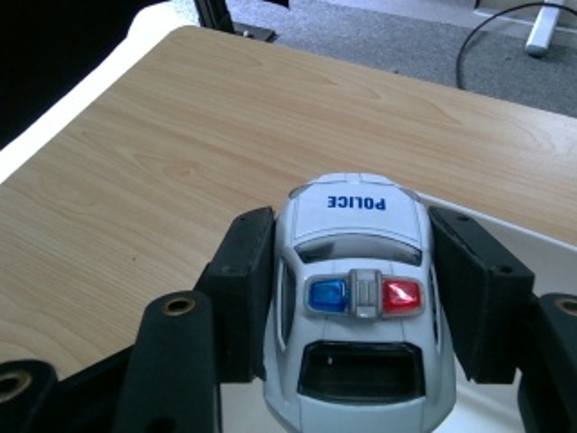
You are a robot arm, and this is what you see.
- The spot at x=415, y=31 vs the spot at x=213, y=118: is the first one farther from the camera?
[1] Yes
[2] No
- 1
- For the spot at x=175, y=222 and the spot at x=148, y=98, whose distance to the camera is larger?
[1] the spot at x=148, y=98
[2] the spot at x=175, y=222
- 1
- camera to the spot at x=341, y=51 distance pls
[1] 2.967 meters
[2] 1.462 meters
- 2
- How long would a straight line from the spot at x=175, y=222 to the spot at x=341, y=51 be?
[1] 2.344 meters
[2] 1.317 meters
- 2
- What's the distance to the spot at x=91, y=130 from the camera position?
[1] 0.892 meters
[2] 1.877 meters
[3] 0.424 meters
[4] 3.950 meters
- 3
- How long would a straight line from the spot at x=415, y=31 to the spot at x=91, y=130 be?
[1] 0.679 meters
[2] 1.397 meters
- 2
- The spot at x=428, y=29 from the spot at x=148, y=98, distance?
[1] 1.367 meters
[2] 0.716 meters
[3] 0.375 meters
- 1
